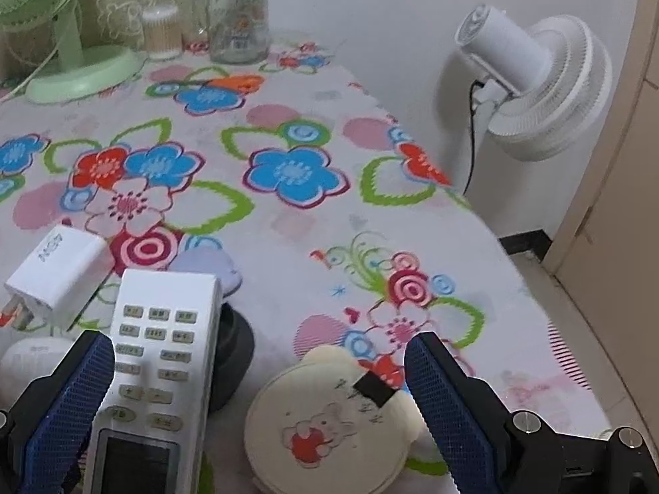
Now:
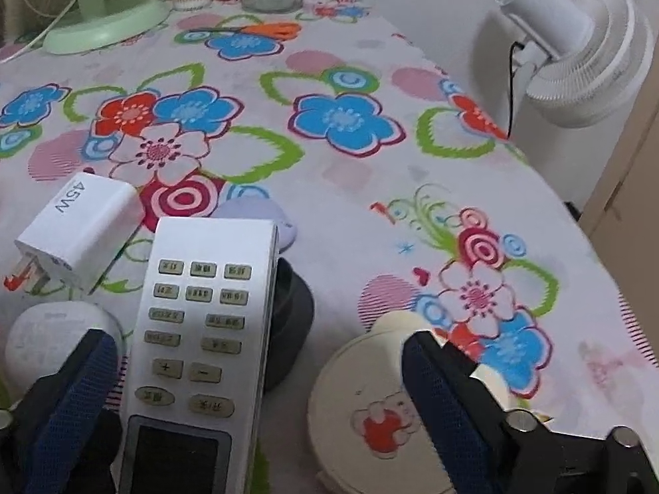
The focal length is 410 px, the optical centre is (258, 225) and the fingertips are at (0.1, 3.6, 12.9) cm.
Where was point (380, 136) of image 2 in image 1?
[325, 187]
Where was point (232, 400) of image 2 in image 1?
[181, 417]
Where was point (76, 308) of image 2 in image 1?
[56, 342]
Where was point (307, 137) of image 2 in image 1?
[258, 190]
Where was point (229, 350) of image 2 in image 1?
[178, 379]
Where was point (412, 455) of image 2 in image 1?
[335, 465]
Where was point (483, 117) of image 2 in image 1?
[427, 164]
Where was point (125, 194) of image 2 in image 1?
[97, 246]
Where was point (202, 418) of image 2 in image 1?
[157, 431]
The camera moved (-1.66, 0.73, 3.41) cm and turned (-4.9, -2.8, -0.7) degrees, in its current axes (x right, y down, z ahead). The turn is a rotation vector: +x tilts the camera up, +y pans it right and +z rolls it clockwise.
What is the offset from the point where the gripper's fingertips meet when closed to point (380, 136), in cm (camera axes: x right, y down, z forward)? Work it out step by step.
Match in image 1: (325, 187)
Lens distortion: too large to triangulate
Depth by eye ≈ 26.4 cm
Right of the camera ≈ 8.2 cm
Down from the camera ≈ -6.0 cm
Offset = (right, down, depth) − fingertips = (8.2, -6.0, 26.4) − (0.1, 3.6, 12.9) = (8.1, -9.6, 13.5) cm
Between the fingers? no
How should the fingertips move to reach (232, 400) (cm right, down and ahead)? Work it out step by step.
Match in image 1: (181, 417)
Lens distortion: too large to triangulate
Depth by eye ≈ 11.6 cm
Right of the camera ≈ -0.8 cm
Down from the camera ≈ 5.3 cm
Offset = (right, down, depth) − fingertips = (-0.8, 5.3, 11.6) − (0.1, 3.6, 12.9) = (-0.9, 1.7, -1.3) cm
Between the fingers? maybe
